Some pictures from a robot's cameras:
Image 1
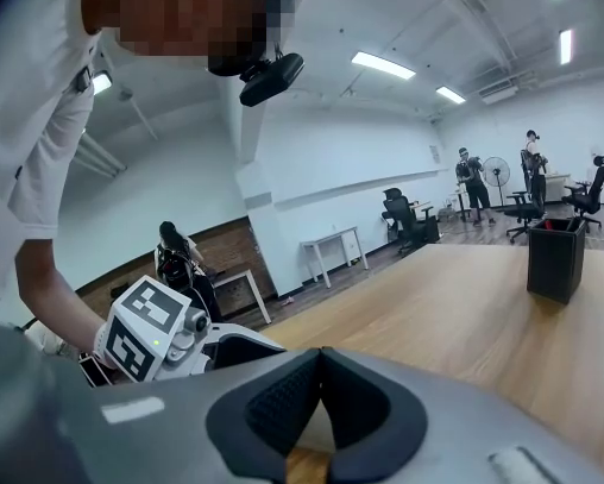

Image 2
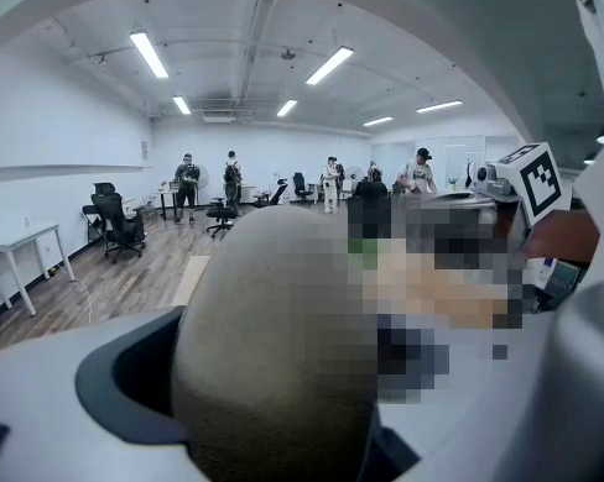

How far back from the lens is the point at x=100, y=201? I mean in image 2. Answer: Approximately 1.48 metres
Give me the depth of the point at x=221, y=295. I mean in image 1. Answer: Approximately 2.55 metres
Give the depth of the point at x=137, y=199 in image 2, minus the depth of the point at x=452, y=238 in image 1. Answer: 1.02 metres
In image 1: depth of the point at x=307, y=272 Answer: Approximately 2.97 metres
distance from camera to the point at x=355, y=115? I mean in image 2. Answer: Approximately 5.78 metres
